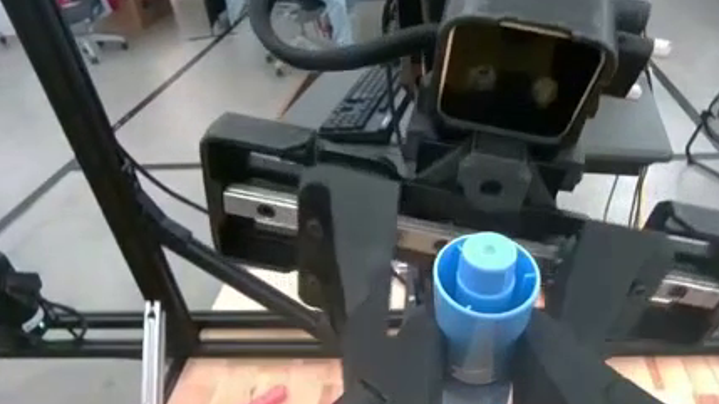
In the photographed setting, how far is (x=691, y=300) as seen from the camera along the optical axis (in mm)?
172

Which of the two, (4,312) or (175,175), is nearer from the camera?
(4,312)

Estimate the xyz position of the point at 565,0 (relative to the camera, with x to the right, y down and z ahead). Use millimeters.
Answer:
(55, -53, 143)

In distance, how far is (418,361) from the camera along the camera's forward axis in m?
0.08

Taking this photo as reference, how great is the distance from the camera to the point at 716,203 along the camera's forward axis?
235.6 centimetres

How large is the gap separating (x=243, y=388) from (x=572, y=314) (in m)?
0.64

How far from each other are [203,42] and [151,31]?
2.612ft

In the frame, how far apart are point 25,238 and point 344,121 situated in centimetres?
218.6

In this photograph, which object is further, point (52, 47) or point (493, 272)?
point (52, 47)

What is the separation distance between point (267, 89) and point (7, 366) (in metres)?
2.55

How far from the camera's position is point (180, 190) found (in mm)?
2973

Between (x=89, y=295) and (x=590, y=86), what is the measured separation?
2.43m

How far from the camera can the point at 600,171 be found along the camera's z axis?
85.6 cm

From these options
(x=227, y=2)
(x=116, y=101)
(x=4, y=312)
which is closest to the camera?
(x=4, y=312)

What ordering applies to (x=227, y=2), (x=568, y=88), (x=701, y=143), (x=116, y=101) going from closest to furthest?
(x=568, y=88) → (x=701, y=143) → (x=116, y=101) → (x=227, y=2)

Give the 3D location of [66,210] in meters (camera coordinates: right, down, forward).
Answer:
(-1.453, 0.050, 2.873)

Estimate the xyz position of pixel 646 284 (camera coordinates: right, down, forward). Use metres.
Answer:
(0.084, 0.024, 0.150)

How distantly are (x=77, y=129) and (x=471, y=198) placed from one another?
1.707ft

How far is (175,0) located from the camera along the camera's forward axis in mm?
5680

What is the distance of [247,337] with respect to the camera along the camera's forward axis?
0.77 m

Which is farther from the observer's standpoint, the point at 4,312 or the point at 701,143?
the point at 701,143

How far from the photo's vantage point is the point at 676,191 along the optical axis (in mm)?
2469

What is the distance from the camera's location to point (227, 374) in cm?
73.2
